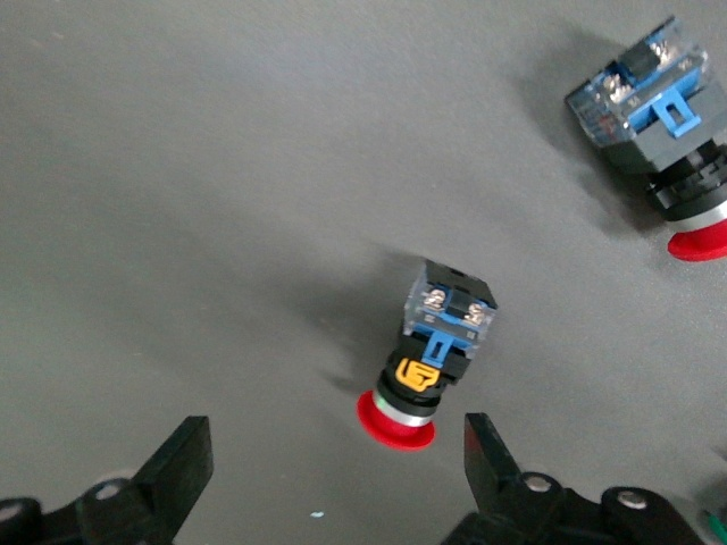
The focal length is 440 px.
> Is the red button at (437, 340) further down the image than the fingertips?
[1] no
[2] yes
1
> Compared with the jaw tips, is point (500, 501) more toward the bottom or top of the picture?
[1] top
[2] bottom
2
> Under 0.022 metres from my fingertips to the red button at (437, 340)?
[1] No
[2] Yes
1
